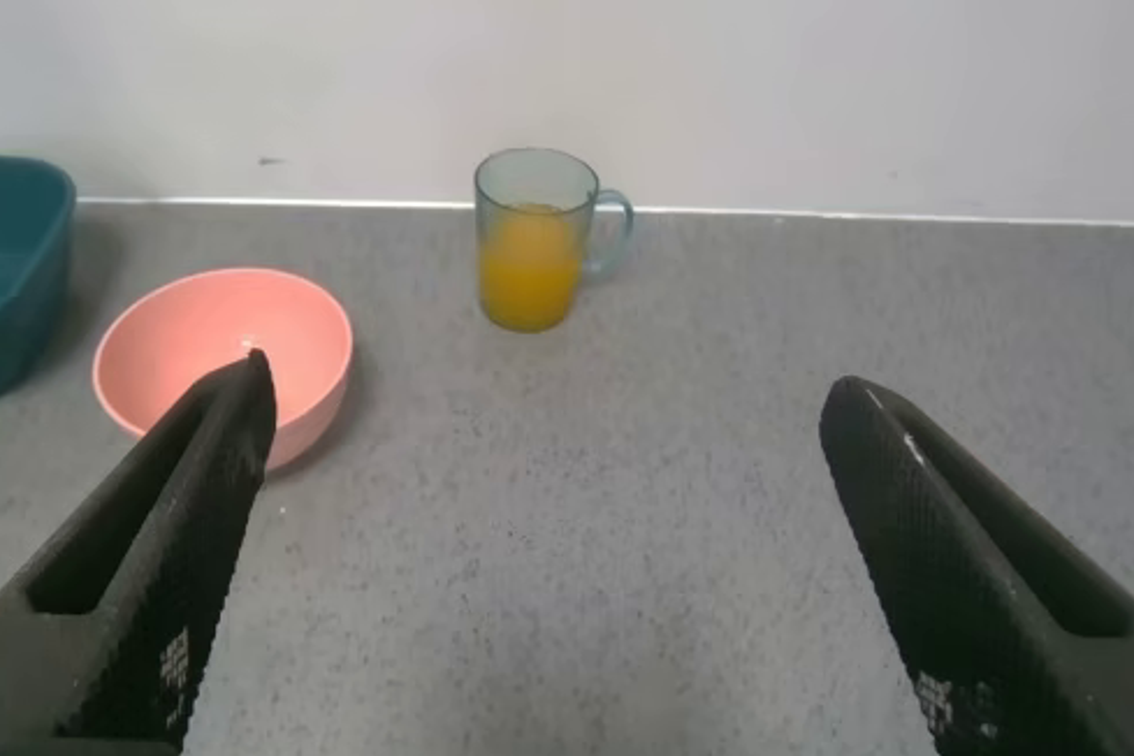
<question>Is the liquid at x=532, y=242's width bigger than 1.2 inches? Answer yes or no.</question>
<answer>Yes</answer>
